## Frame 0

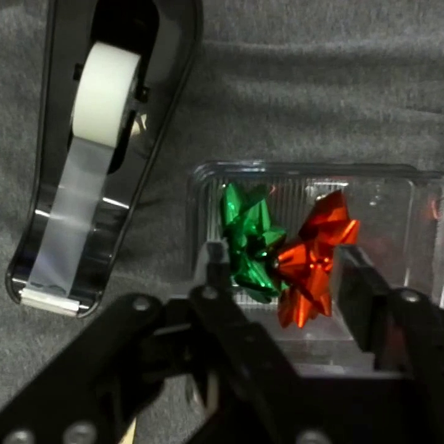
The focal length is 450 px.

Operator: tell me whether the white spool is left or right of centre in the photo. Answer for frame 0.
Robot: left
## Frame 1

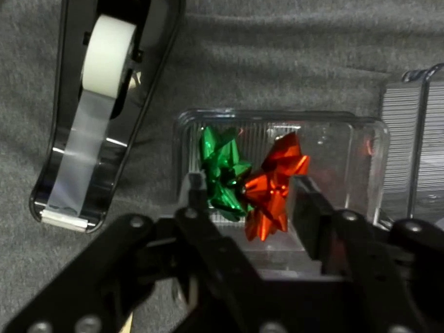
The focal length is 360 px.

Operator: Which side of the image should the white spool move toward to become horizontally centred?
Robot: right
